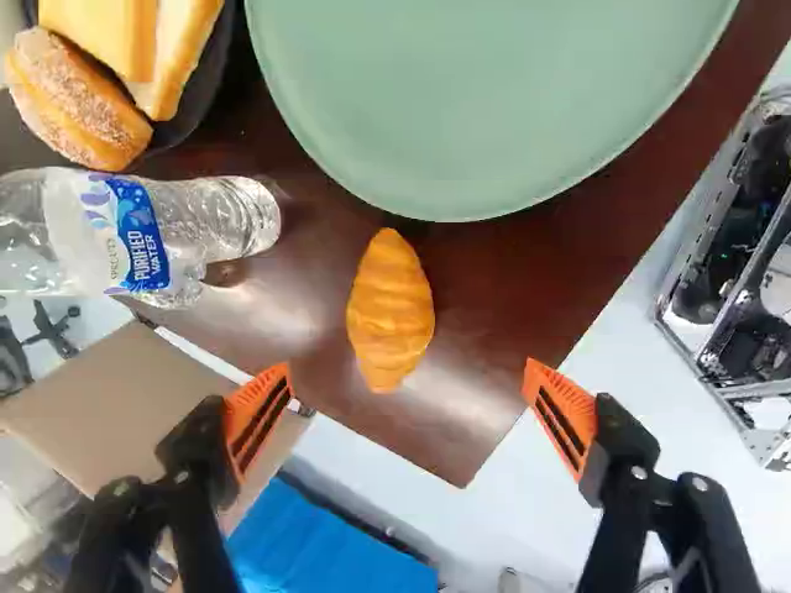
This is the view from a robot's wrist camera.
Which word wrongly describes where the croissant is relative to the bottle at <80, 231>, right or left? Left
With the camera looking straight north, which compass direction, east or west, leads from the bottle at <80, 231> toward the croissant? East
